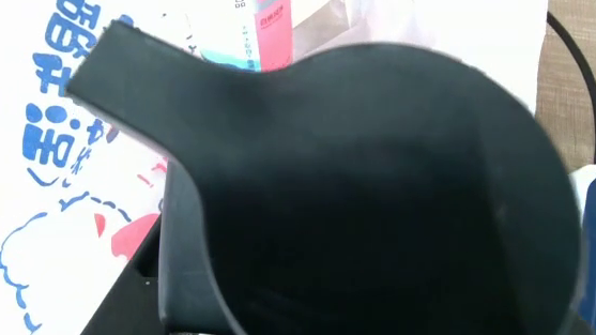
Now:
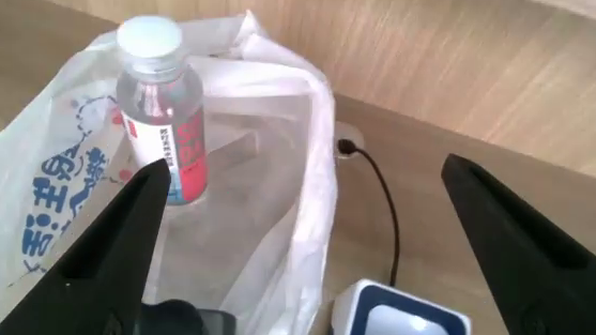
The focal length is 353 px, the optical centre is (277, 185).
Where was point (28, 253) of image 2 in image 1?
[37, 159]
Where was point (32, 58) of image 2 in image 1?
out of view
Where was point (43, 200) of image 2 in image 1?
[53, 86]
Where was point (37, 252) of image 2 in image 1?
[53, 159]
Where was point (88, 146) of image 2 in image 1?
[110, 10]
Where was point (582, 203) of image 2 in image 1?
out of view
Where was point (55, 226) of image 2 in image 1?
[75, 124]
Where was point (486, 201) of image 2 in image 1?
on the gripper
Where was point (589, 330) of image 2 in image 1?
on the gripper
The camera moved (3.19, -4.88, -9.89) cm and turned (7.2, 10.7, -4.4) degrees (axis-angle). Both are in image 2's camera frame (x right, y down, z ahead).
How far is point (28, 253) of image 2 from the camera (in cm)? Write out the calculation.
In image 1: (37, 159)
Lens distortion: small
With the camera's turn undone = (37, 159) rotated by (-7.2, -10.7, 4.4) degrees = (-72, 179)
Shift in x = -72 - 28 = -100 px
Pixels from centre = -72 - 277 = -349 px
Depth = (focal length * move right - pixels from centre * move ahead) / shift = (353 * 3.19 - (-349) * (-9.89)) / (-100) = (1126.07 - 3451.61) / (-100) = -2325.54 / (-100) = 23.3 cm
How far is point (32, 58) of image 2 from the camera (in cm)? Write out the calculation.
In image 1: out of view, so can't triangulate
Depth: about 40.3 cm
